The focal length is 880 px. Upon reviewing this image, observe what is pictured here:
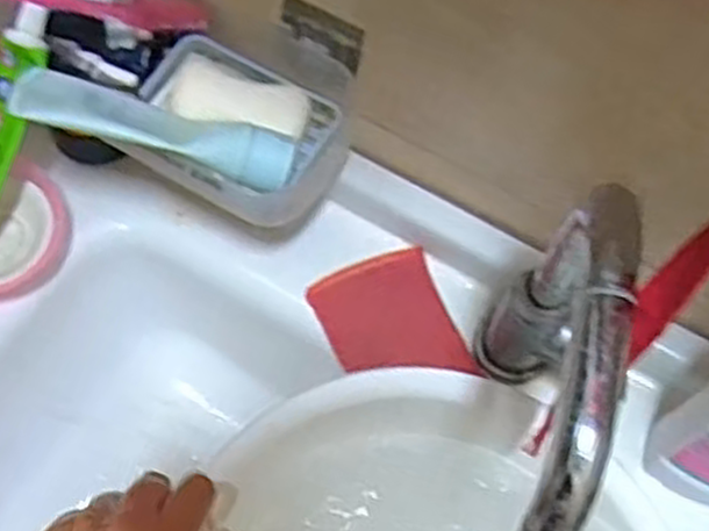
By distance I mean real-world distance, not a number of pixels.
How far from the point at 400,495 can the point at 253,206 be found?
0.214 meters

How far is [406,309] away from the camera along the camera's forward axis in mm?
620

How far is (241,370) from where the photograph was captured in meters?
0.748

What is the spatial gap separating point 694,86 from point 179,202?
13.57 inches

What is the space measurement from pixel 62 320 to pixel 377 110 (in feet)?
0.894

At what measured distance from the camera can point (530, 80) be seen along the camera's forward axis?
0.542 m

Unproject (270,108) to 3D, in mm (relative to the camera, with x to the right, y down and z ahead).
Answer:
(-57, -99, 589)

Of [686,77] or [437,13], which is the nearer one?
[686,77]

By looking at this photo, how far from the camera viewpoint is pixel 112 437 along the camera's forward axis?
0.684m

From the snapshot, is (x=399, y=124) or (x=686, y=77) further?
(x=399, y=124)

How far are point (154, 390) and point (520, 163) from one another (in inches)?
13.06

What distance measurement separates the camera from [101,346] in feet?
2.203

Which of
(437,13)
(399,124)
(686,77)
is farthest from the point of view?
(399,124)

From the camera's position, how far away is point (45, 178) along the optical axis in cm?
63.4

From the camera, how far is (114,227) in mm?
660

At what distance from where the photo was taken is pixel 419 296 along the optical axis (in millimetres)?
628

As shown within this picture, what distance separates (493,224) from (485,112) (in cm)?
8.5

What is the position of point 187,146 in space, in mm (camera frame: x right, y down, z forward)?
(-102, -71, 542)

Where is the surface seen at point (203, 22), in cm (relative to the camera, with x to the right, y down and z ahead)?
(-10.3, -16.0, 61.1)

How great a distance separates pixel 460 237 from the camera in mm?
639

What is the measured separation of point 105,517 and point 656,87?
1.160ft

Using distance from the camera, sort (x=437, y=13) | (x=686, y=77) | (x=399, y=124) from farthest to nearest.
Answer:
(x=399, y=124) → (x=437, y=13) → (x=686, y=77)
